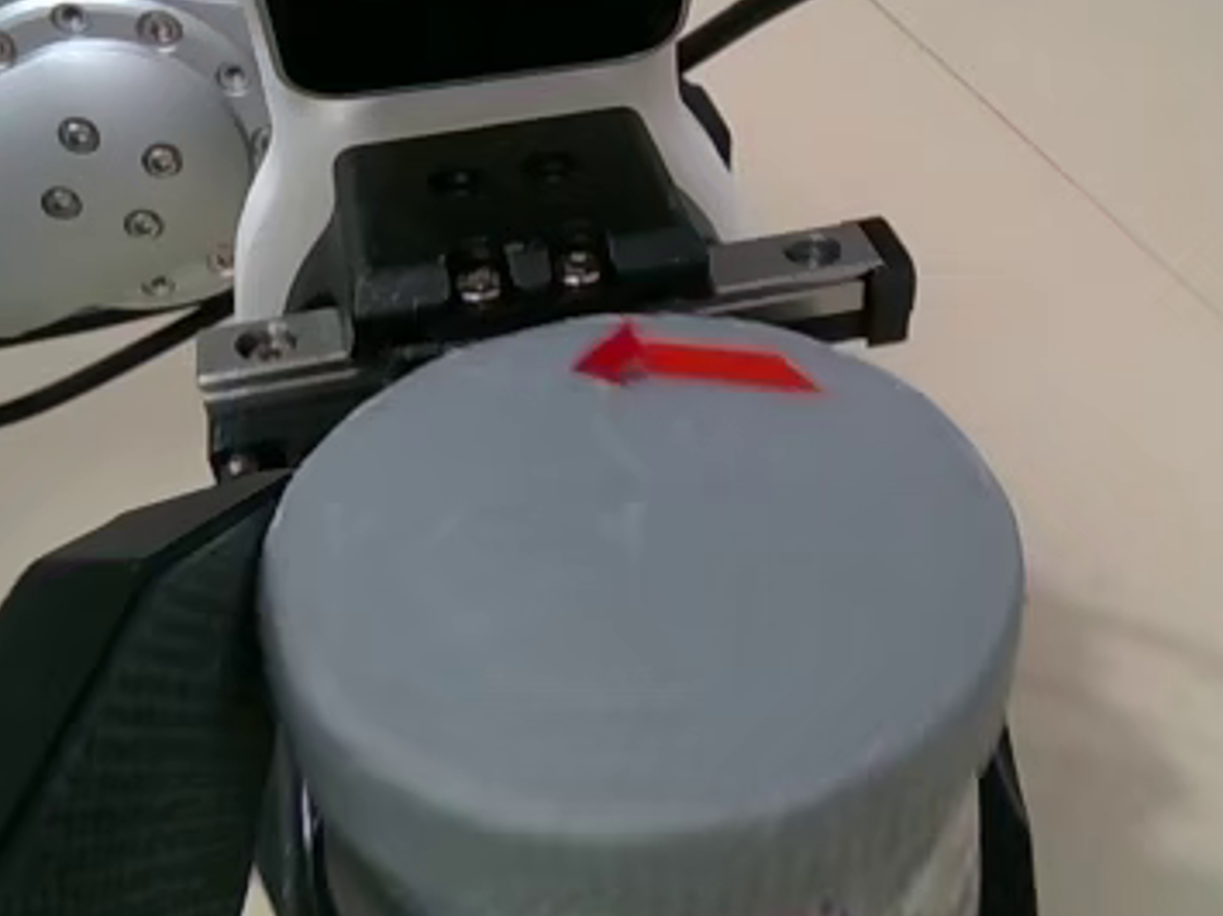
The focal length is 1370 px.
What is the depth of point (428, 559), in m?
0.086
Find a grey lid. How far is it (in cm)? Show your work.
Position in the image: (639, 652)
Endpoints: (263, 621), (1018, 621)
Apparent size = 1018 - 263 = 755 px
Actual size ~ 4.6 cm
Depth = focal length * actual size / apparent size = 1370 * 4.6 / 755 = 8.3 cm
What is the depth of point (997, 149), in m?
0.511
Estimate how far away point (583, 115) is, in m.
0.154
